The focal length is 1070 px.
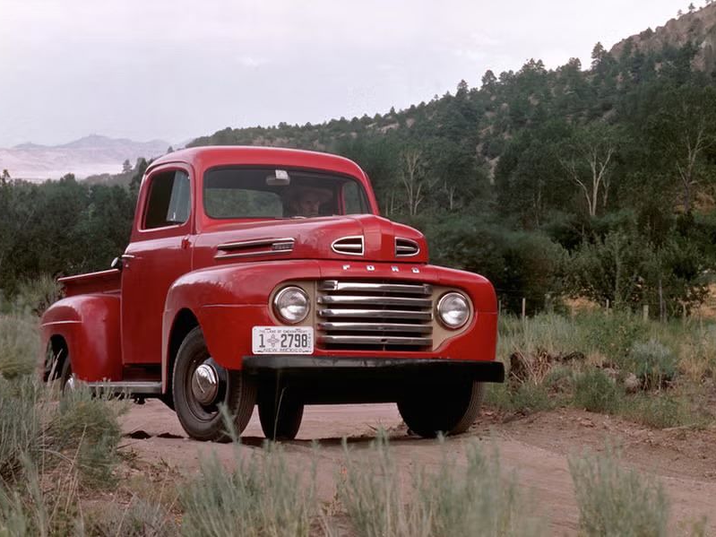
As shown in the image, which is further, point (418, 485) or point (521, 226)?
point (521, 226)

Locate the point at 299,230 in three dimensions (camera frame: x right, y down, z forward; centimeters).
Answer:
(-42, -27, 775)

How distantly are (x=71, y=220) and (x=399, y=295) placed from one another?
1259 inches

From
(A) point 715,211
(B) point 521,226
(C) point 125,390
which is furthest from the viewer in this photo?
(B) point 521,226

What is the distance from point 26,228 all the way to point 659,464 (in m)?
29.0

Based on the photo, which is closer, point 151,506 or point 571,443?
point 151,506

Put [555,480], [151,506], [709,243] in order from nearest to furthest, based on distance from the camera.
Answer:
[151,506] < [555,480] < [709,243]

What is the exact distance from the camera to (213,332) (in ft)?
24.0

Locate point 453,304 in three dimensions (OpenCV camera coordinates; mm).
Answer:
(700, 262, 7814)

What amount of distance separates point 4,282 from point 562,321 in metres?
18.2

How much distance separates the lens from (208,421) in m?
7.64

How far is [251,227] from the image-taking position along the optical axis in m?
8.17

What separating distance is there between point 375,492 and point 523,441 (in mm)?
5493

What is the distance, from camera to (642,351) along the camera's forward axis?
12.7m

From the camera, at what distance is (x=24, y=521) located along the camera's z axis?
12.0 ft

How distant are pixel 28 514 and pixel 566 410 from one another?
23.5ft

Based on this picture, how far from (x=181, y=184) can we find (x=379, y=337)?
8.20 feet

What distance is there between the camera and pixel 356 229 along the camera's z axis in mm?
7719

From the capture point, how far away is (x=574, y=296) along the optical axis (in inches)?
1350

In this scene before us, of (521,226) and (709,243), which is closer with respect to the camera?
(709,243)

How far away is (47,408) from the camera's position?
18.8 ft

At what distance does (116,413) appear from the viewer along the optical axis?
20.2 feet

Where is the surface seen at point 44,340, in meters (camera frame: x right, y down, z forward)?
(-2.95, 0.68, 10.07)
